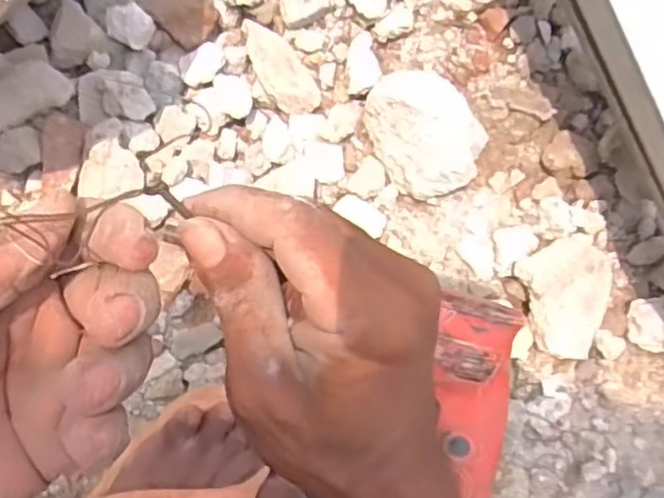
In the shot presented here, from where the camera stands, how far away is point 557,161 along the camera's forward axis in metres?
0.488

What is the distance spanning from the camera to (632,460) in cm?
51.7

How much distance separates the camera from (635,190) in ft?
1.608

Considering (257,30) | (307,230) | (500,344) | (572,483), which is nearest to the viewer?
(307,230)

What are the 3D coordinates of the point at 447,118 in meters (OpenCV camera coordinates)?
(0.080, -0.090, 0.446)

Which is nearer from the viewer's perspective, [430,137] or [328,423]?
[328,423]

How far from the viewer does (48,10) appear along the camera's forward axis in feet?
1.539

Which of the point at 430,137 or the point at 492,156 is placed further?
the point at 492,156

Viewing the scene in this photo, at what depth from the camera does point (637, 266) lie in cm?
51.6

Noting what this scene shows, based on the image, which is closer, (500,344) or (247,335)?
(247,335)

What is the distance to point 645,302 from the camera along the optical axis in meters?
0.504

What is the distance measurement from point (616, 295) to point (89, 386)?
1.480 ft

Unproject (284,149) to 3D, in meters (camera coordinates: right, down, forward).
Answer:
(-0.034, -0.072, 0.467)

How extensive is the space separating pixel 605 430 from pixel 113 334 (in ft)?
1.468

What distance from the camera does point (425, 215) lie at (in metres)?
0.480

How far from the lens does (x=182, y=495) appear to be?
16.01 inches

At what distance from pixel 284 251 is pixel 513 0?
15.03 inches

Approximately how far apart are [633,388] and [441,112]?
0.276 metres

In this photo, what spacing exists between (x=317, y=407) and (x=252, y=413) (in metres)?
0.022

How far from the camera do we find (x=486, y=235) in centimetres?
48.4

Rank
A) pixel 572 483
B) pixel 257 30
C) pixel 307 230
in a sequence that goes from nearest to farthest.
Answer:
pixel 307 230 → pixel 257 30 → pixel 572 483

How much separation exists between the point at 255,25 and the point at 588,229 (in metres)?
0.297

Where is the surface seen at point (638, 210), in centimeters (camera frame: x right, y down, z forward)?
(24.1, -3.0, 50.5)
